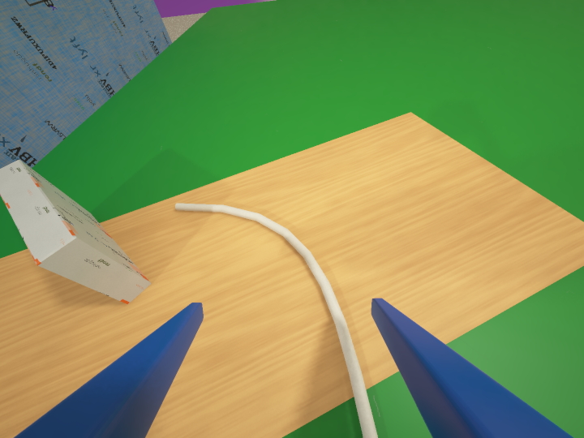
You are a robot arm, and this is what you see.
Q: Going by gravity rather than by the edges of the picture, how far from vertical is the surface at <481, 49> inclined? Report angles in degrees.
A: 90°
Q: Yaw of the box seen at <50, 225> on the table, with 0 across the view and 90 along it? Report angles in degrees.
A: 39°
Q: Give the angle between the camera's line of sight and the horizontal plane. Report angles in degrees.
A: 53°
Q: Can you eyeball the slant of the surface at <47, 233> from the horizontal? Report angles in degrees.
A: 0°
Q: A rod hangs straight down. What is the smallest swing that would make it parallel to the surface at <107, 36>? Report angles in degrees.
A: 0°
